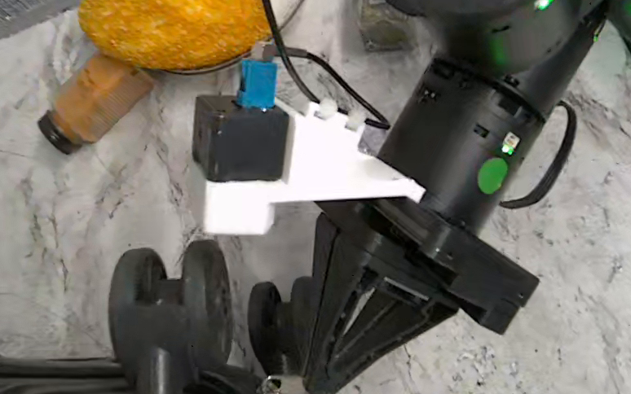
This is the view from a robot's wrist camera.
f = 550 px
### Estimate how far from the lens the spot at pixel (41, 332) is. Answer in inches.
Approx. 17 inches

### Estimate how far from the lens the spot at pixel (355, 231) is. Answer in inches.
Approx. 10 inches

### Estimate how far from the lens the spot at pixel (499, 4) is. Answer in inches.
Approx. 7 inches

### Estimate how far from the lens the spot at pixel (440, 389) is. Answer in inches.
Approx. 15 inches

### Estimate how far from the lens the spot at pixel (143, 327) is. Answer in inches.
Approx. 9 inches

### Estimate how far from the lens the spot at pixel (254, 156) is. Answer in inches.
Approx. 8 inches

